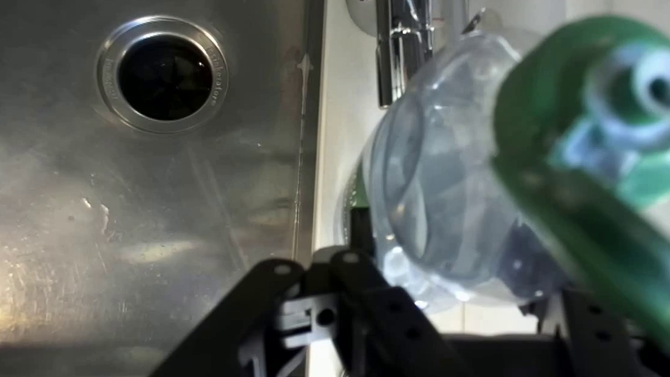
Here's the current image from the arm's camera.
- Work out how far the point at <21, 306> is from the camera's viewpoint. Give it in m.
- It's roughly 0.395m from the lens.
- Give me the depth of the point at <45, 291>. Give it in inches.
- Approximately 15.7in.
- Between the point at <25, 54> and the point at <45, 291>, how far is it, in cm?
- I get 21.8cm.
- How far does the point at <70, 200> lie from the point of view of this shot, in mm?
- Looks like 414mm.
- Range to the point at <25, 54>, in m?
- The point at <25, 54> sits about 0.423m away.
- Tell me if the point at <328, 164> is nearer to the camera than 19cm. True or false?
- false
